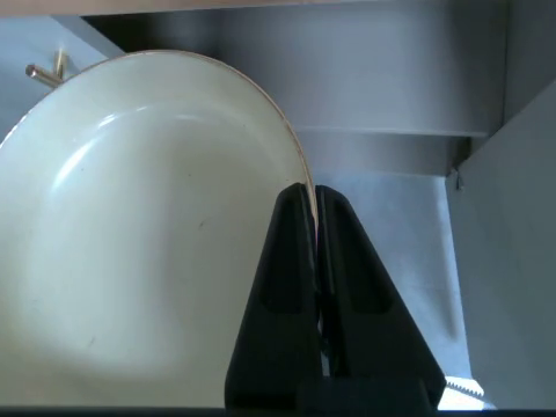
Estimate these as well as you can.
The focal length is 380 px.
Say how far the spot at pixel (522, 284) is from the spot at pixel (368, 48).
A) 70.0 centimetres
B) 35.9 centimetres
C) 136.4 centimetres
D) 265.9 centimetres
B

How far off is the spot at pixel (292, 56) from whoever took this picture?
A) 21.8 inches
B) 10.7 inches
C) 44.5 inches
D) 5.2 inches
A

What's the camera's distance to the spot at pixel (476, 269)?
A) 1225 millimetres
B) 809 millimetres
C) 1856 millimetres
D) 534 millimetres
D

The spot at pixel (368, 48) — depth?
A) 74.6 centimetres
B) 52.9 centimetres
B

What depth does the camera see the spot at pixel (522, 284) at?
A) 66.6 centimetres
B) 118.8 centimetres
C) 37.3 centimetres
C

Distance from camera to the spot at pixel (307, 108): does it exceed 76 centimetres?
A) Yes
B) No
B

